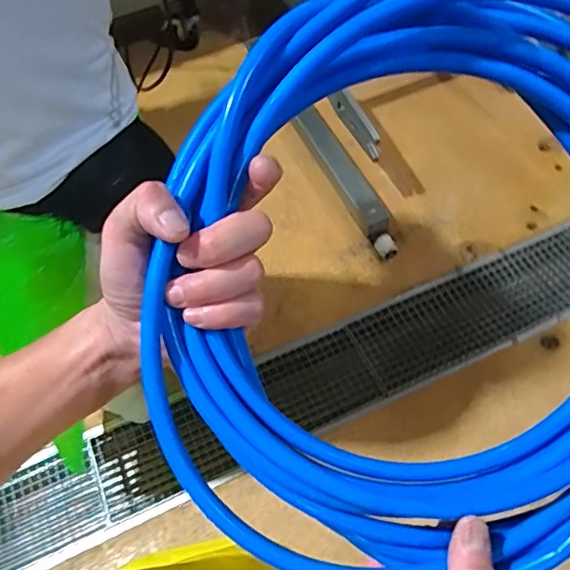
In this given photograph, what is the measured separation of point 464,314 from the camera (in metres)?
1.734

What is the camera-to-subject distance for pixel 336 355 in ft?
5.474

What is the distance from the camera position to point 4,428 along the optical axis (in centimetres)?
35.7

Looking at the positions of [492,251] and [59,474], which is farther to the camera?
[492,251]

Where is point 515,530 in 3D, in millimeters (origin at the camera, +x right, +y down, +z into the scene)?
(140, 149, 333)

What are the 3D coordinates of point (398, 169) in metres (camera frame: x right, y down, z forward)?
(0.426, -0.431, 2.035)

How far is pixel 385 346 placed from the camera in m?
1.681

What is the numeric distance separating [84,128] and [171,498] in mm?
1029

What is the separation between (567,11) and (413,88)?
219.3cm

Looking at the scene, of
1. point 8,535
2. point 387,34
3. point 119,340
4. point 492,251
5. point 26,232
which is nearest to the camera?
point 387,34

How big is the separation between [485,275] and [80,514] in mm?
1423

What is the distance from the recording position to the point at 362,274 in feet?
6.000

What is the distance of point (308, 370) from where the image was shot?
166.1cm

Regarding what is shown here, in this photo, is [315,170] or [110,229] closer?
[110,229]

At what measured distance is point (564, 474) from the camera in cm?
33.4

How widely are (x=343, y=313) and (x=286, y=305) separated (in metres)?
0.183

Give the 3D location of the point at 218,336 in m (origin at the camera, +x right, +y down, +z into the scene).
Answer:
(-0.040, 0.030, 0.325)

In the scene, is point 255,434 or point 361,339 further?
point 361,339

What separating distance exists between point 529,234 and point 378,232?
51.3 centimetres

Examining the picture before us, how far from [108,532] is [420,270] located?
1201 millimetres

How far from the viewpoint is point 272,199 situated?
191.4 centimetres

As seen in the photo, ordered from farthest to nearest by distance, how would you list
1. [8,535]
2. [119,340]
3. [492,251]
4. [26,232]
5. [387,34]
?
1. [492,251]
2. [8,535]
3. [26,232]
4. [119,340]
5. [387,34]

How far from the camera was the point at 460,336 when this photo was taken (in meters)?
1.697
